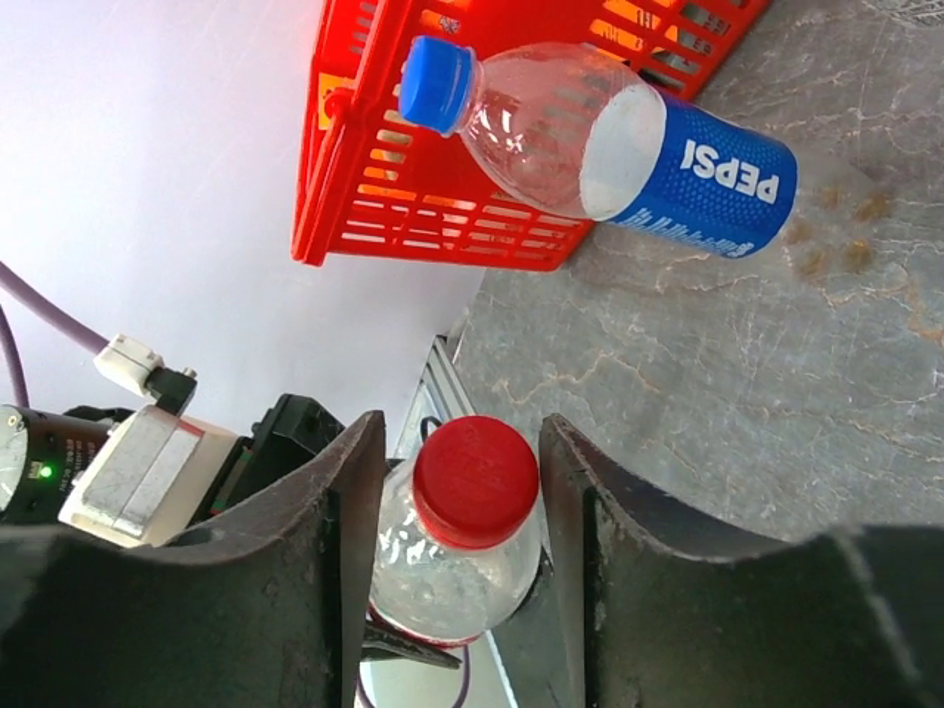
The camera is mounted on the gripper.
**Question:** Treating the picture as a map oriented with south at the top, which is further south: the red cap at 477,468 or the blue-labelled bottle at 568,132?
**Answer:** the blue-labelled bottle

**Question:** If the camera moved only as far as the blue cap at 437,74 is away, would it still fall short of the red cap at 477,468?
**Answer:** no

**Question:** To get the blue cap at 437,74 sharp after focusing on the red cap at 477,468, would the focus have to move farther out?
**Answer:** yes

